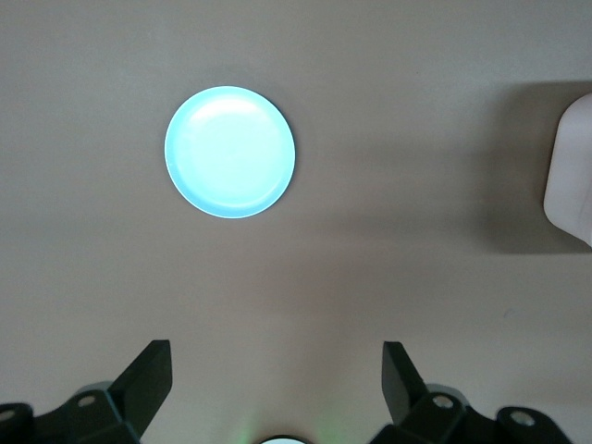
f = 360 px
Operator: Robot self-check: advance 50 cm in gripper direction; still short of the light blue plate near (x=228, y=142)? Return a boolean.
Robot: false
Operator: Report the horizontal and vertical correction that brings the gripper in line with the light blue plate near (x=228, y=142).
Robot: 9.1 cm to the left, 15.0 cm up
